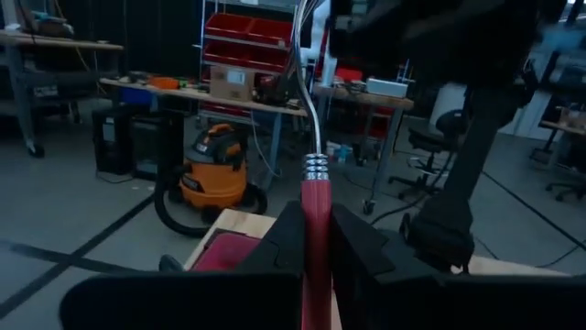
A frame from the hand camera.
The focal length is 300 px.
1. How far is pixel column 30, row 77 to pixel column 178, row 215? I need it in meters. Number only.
1.93
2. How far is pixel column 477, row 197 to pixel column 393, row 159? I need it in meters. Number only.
0.95
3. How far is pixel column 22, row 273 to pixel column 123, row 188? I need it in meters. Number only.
0.98
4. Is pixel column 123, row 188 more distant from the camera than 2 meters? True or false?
True
